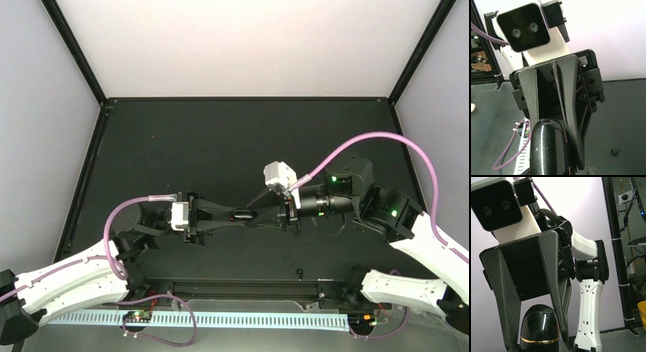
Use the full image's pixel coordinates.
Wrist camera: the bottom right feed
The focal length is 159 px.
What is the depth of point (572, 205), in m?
0.69
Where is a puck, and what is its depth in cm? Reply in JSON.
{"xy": [540, 326], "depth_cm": 8.2}
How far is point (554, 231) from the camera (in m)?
0.15
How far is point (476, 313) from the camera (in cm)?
74.5
